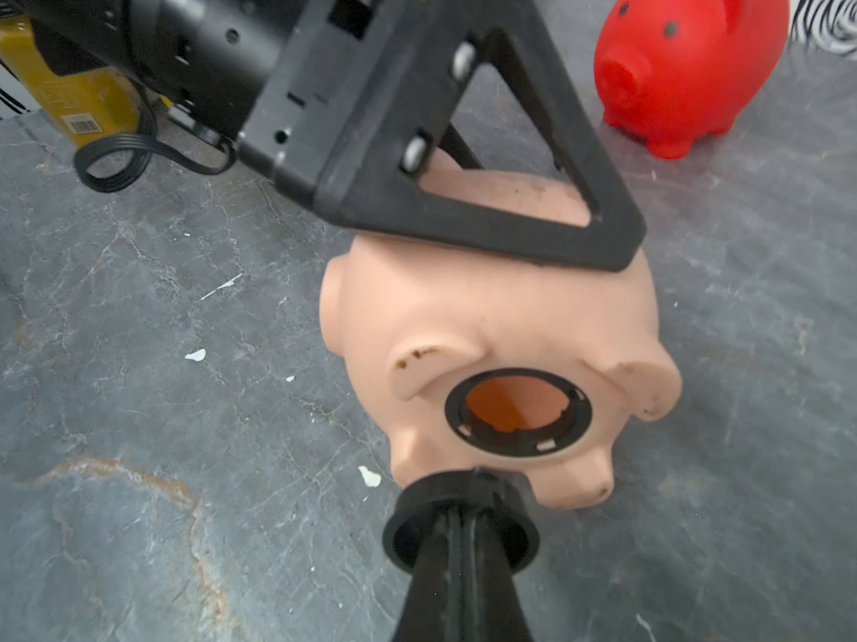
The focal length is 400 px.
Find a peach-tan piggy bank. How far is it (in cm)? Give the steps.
Location: (508, 359)
Edge pixels: (346, 364), (680, 383)
Apparent size = √((680 − 346)² + (383 − 364)²) = 335 px
Real size ≈ 9.2 cm
Depth = focal length × real size / apparent size = 400 × 9.2 / 335 = 11.0 cm
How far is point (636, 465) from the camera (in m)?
0.170
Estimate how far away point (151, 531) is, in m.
0.165
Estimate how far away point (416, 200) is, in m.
0.087
